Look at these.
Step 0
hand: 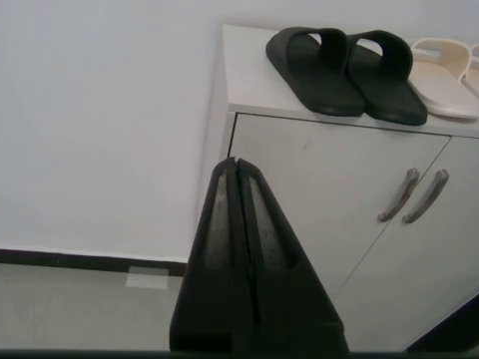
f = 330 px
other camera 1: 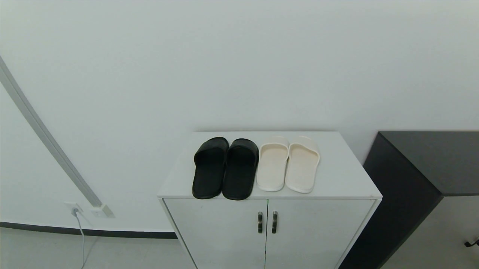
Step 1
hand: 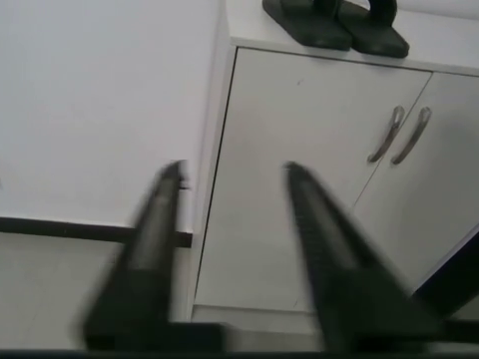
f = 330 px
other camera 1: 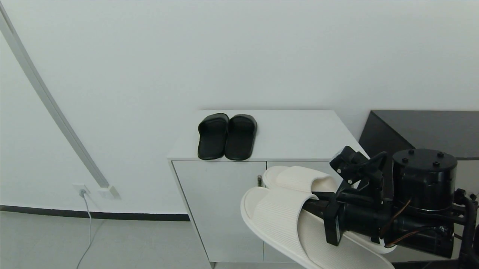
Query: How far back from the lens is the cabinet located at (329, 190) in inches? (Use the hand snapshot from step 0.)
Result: 16.5in
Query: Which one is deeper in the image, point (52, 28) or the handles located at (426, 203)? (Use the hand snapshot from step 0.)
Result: point (52, 28)
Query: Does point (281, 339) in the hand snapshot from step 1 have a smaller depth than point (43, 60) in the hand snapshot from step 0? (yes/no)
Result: no
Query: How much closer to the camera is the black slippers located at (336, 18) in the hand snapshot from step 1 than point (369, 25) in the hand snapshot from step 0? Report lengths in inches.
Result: 5.4in
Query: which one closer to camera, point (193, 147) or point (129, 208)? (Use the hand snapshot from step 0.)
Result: point (193, 147)
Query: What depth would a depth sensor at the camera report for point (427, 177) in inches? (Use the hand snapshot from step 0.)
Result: 16.8in
